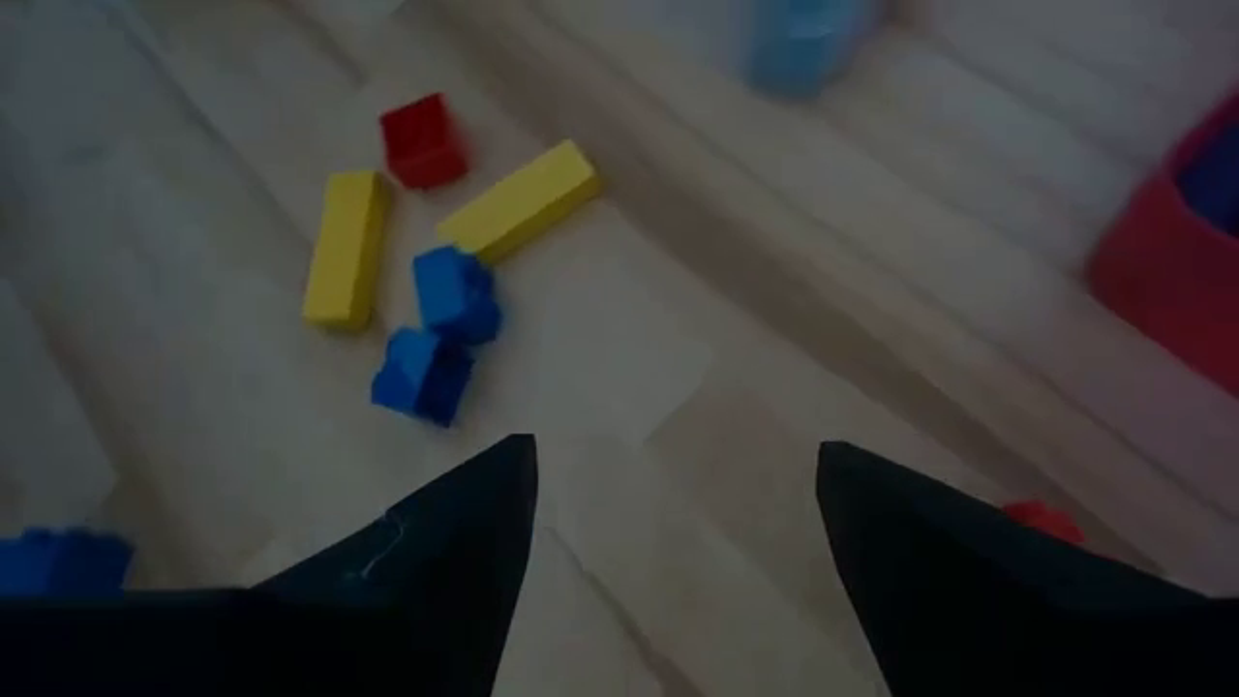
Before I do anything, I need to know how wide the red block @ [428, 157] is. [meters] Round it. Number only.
0.04
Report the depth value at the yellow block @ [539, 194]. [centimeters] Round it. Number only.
27
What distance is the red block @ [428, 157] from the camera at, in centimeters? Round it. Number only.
28
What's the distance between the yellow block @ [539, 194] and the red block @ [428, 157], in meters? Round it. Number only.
0.06
